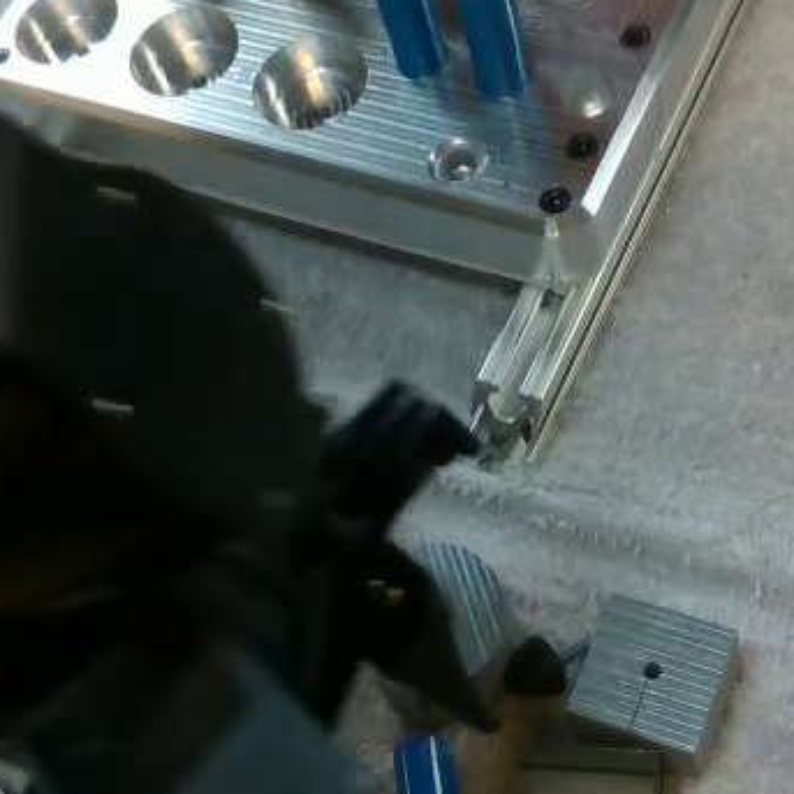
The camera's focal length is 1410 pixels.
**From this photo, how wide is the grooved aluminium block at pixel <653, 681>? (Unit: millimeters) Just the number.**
41

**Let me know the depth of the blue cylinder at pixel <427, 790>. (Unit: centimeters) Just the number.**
41.7

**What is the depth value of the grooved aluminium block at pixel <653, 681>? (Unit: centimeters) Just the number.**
40.4

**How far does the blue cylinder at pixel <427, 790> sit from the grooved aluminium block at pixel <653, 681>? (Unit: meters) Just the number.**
0.075

